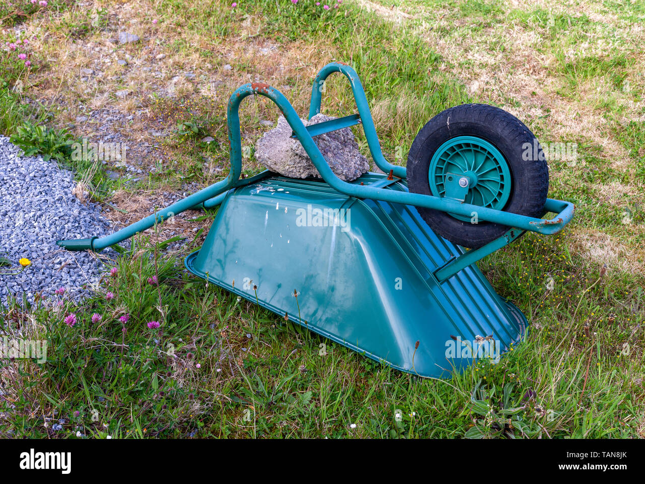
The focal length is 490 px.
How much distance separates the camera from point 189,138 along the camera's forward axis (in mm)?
4479

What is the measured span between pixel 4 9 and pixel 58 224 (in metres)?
4.21

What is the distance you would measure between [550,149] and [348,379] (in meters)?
3.57

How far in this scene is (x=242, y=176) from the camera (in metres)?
4.10

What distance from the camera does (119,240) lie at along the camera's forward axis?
3029mm

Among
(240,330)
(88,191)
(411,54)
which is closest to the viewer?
(240,330)

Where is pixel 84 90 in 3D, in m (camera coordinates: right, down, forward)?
(-2.47, -1.57, 5.14)

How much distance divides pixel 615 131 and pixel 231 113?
4300 millimetres

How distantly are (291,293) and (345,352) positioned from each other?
396 mm

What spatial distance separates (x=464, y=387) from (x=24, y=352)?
192cm

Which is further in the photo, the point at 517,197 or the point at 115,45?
the point at 115,45

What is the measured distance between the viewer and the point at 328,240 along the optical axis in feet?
7.64

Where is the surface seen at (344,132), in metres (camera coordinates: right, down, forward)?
(0.13, -0.67, 3.00)

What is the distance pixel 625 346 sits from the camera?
8.69ft

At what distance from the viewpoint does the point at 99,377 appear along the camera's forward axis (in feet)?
7.35

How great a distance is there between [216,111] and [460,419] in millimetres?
3721

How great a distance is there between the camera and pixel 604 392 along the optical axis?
7.40 ft

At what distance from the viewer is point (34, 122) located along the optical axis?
4461 millimetres

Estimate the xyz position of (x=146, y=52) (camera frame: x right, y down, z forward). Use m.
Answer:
(-2.05, -2.21, 5.76)

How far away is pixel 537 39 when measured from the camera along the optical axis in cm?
616
